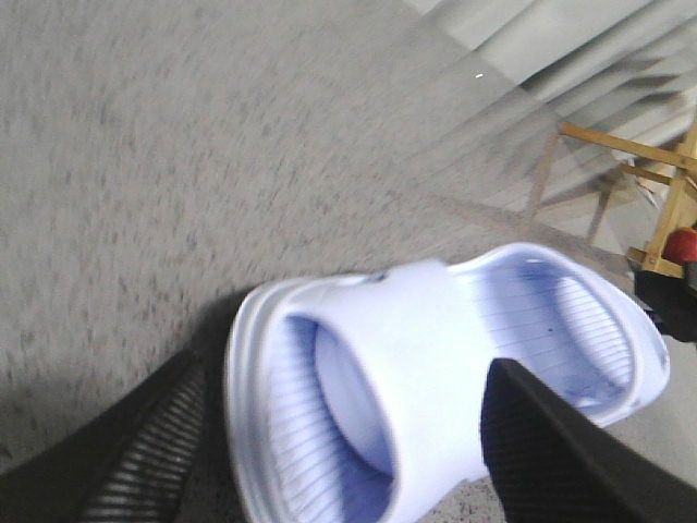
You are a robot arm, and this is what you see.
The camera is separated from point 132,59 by 23.2 cm.
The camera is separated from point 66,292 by 16.7 cm.
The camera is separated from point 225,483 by 18.1 cm.
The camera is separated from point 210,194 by 23.2 cm.
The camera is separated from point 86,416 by 15.6 cm.
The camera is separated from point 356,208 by 31.8 cm.
